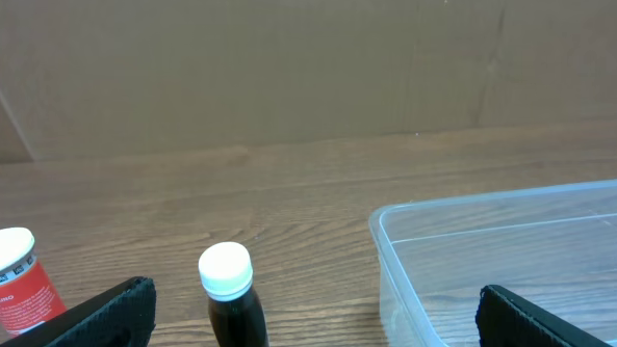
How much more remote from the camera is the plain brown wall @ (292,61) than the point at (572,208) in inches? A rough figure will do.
10 inches
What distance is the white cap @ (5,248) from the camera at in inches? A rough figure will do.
7 inches
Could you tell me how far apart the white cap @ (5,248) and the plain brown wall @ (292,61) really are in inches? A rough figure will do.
18 inches
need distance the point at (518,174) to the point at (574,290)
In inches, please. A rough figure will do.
9 inches
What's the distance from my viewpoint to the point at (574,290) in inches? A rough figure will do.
12 inches
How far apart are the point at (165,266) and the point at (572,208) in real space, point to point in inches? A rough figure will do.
15 inches
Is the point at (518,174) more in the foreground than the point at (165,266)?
no
